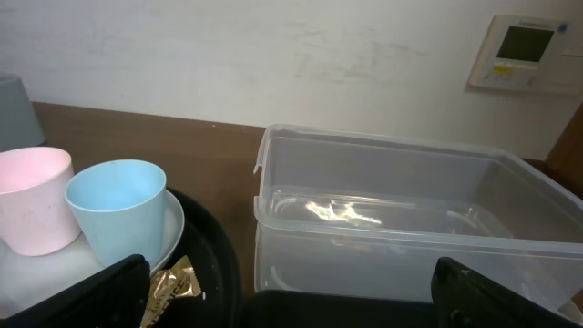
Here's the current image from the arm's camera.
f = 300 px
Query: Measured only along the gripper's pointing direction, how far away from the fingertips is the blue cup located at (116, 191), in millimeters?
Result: 175
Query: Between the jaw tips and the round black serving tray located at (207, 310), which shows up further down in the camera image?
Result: The round black serving tray located at (207, 310).
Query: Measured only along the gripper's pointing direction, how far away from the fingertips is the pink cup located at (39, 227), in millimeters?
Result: 136
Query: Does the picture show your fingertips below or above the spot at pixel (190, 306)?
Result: Above.
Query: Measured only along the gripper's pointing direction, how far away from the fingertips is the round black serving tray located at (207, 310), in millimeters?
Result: 107
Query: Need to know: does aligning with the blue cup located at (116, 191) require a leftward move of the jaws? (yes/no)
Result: Yes.
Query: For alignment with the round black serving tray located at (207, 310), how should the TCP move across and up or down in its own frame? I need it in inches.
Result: left by 2.8 and down by 6.0
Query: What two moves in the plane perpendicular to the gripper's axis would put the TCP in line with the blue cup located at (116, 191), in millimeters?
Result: left by 169 and down by 73
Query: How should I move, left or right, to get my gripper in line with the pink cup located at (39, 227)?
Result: left
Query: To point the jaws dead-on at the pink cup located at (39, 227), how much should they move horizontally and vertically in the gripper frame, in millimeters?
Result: left by 219 and down by 86
